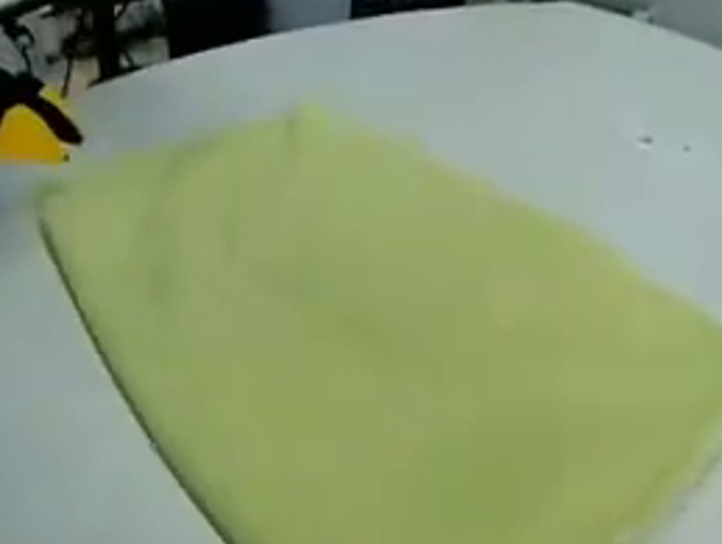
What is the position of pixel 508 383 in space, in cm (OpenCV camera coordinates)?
(5.5, 4.2, 21.5)

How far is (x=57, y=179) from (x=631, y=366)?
15.57 inches

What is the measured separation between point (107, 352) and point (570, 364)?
19.5 cm

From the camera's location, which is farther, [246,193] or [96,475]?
[246,193]

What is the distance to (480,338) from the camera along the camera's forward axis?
235 millimetres

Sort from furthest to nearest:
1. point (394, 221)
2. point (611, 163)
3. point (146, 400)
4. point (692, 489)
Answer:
point (611, 163) > point (394, 221) > point (146, 400) > point (692, 489)

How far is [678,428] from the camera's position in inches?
7.42

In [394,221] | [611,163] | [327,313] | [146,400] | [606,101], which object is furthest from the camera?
[606,101]

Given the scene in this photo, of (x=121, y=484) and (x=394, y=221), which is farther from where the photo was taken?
(x=394, y=221)

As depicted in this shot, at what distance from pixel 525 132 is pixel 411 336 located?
25.0 cm

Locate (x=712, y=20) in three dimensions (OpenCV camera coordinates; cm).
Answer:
(83.4, -66.9, 119.8)

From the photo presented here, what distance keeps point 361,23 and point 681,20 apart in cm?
98.6

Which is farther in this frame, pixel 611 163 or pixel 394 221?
pixel 611 163

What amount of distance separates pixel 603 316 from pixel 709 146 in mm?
290

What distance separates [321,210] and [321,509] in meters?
0.18

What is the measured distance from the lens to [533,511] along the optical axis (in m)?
0.17

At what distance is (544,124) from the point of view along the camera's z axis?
0.44 meters

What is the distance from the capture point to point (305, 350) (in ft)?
0.77

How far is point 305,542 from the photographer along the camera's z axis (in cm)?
16.5

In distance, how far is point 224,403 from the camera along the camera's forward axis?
21.3 cm

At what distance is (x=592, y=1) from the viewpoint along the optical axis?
7.034 feet

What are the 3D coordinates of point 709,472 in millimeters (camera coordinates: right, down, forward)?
(122, 71, 174)

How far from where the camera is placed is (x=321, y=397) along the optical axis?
0.21 meters
